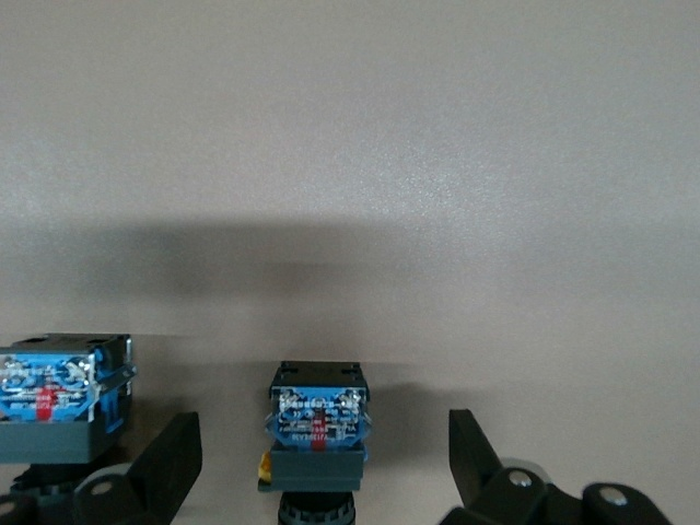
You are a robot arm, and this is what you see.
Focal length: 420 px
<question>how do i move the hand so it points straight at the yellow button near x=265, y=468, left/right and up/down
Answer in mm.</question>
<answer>That's 21 mm to the left and 13 mm down.</answer>
